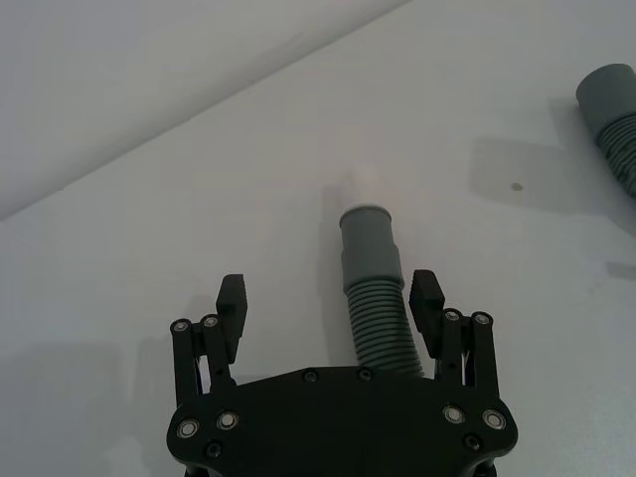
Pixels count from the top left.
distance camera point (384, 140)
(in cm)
19.9 centimeters

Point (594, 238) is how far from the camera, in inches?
6.6 inches

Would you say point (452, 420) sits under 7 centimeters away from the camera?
No

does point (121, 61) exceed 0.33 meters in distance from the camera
No

